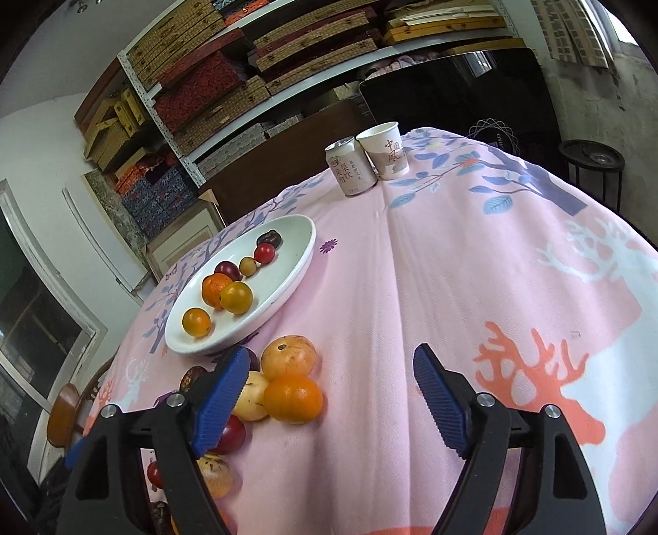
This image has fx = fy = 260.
How do pixel (341, 236) and pixel (405, 123) compare, which is closer to the camera?
[1] pixel (341, 236)
[2] pixel (405, 123)
Answer: [1]
How do pixel (493, 447) and pixel (366, 344) compare, which is closer to the camera?
[1] pixel (366, 344)
[2] pixel (493, 447)
Answer: [2]
How do pixel (459, 282) and pixel (498, 376) compare, which is closer to the camera?
[1] pixel (498, 376)
[2] pixel (459, 282)
Answer: [1]
